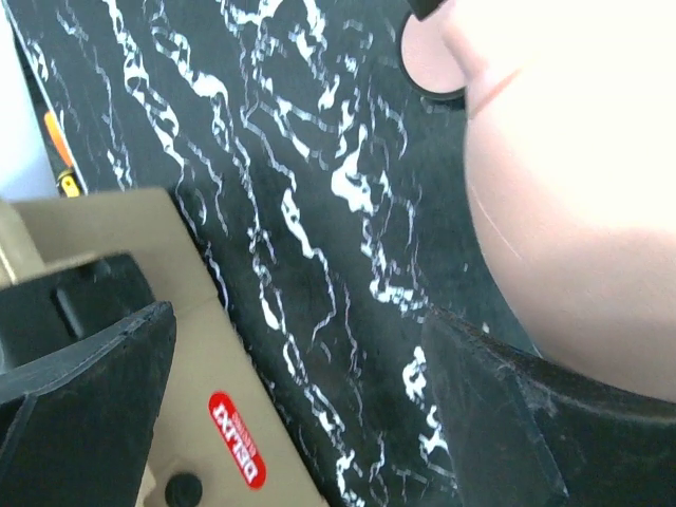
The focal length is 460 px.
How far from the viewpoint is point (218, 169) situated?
0.36 m

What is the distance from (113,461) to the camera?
0.10 m

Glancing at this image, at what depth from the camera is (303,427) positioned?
1.283ft

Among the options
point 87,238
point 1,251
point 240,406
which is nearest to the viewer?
point 1,251

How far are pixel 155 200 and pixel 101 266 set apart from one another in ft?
0.35

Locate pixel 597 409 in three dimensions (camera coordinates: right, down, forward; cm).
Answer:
(3.8, 2.3, 6.9)

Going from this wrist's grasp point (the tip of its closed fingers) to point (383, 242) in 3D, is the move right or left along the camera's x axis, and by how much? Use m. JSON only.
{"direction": "right", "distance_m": 0.045}

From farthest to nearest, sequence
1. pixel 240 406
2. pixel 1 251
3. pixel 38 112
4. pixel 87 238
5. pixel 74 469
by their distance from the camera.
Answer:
pixel 38 112
pixel 240 406
pixel 87 238
pixel 1 251
pixel 74 469

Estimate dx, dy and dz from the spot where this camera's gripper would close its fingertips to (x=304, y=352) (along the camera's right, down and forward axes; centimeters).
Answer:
(-1.4, 6.1, 22.2)

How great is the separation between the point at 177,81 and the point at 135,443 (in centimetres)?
31.6

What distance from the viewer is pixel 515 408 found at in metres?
0.09

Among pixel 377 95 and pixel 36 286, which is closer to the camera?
pixel 36 286

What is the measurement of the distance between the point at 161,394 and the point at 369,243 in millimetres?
213

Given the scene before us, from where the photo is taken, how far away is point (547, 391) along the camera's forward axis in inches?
3.16

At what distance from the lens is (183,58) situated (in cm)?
34.8

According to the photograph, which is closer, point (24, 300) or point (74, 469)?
point (74, 469)

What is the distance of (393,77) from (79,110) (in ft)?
0.97

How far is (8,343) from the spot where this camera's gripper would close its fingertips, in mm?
156

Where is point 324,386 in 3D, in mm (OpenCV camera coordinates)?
(-11, 108, 371)

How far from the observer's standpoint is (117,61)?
374mm

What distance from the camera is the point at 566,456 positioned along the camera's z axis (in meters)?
0.07

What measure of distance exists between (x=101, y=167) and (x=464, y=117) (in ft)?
1.06

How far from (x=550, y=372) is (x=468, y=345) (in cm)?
2.1

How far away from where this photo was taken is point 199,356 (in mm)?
328

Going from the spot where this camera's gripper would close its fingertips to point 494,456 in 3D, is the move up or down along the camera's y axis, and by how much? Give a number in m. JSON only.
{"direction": "down", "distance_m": 0.023}

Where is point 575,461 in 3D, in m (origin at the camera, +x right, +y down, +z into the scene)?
(0.034, 0.030, 0.068)

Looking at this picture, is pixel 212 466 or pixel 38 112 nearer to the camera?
pixel 212 466
